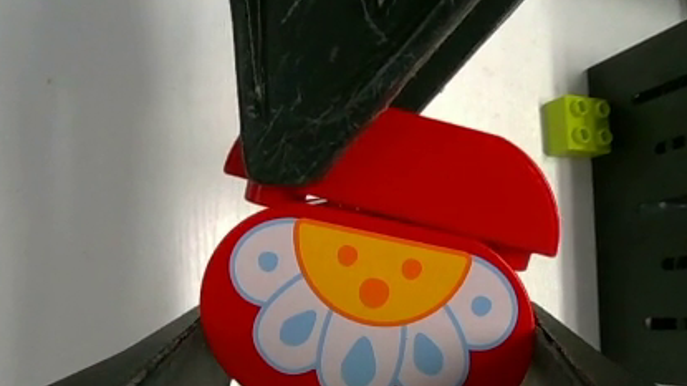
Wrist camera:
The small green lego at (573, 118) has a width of 1.5 in.
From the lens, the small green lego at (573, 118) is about 14.5 in away.
